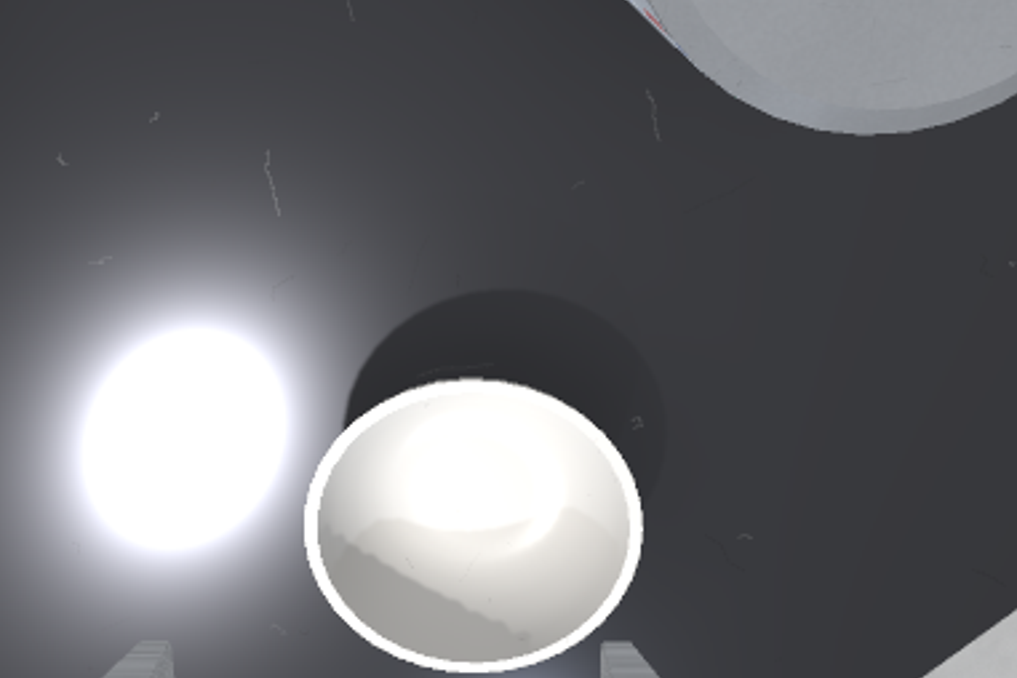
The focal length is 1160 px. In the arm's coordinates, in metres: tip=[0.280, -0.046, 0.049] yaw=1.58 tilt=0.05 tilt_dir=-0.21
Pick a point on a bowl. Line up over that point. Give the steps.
Bowl: at (473, 527)
Going straight down, the gripper lands at: (426, 300)
Error right in the image: about 0.012 m
Error up in the image: about -0.061 m
Image right, in the arm's axes = (cos(yaw), sin(yaw)) = (cos(1.58), sin(1.58)) = (-0.009, 1.000)
Image up, in the arm's axes = (-sin(yaw), cos(yaw)) = (-1.000, -0.009)
Move = error right * image right + error up * image up = 0.012 * (-0.009, 1.000) + (-0.061) * (-1.000, -0.009) = (0.061, 0.013) m
New position = tip + move = (0.280, -0.046) + (0.061, 0.013) = (0.341, -0.033) m
Distance to move = sqrt(0.061^2 + 0.013^2) = 0.062 m
Already lined up (within 0.02 m)? 0.062 >= 0.02, so no
